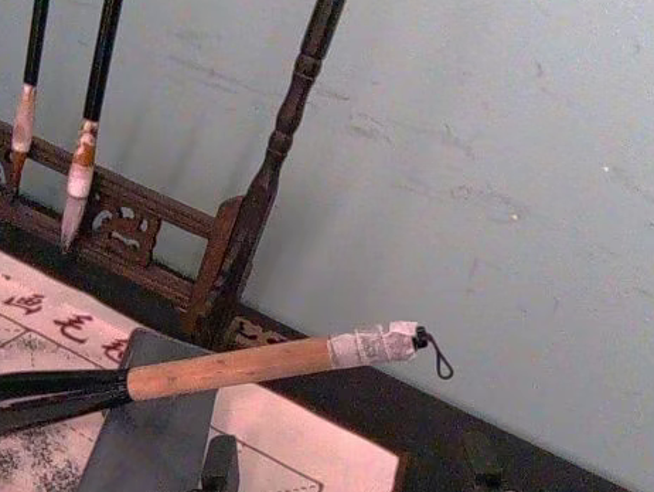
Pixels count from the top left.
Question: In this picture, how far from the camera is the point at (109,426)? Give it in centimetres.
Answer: 21.8 cm

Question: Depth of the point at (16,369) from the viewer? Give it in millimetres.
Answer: 307 mm

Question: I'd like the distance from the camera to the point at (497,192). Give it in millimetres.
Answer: 386 mm

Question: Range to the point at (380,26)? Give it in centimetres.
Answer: 37.3 cm

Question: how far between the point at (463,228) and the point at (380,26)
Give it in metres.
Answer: 0.148 m

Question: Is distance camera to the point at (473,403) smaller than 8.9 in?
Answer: nope

